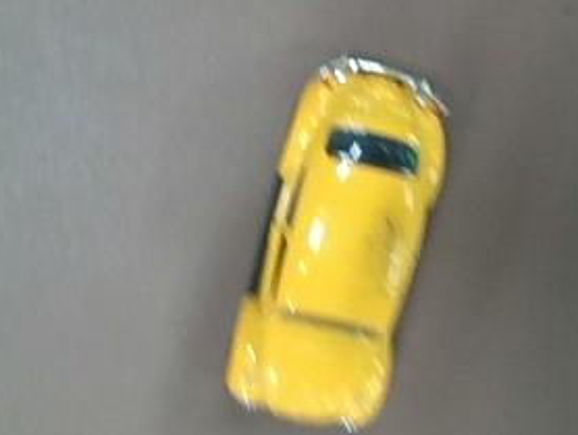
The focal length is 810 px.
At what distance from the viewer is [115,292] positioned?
258mm

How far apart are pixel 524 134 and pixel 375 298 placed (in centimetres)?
7.4

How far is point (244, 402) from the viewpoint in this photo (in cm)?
26.5

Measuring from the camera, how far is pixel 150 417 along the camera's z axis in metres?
0.27

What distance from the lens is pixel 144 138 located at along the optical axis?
25.1cm

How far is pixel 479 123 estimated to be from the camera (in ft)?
0.83

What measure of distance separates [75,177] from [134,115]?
26mm

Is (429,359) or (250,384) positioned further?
(429,359)

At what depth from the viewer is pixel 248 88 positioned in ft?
0.82

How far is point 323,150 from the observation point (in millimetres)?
226

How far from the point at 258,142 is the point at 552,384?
127mm

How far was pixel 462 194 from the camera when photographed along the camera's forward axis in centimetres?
25.5

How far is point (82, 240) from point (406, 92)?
109 millimetres

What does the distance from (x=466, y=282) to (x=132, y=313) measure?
10.7 cm

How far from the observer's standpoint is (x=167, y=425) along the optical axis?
26.6 cm

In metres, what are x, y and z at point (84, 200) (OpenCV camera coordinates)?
(-0.062, -0.005, 0.253)

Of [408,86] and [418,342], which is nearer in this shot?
[408,86]

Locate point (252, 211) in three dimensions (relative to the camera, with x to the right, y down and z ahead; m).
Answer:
(-0.011, -0.002, 0.255)

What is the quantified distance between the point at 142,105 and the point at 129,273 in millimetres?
53

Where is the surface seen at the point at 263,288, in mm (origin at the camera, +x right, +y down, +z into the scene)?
(-7, 21, 239)

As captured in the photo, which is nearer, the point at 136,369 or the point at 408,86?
the point at 408,86
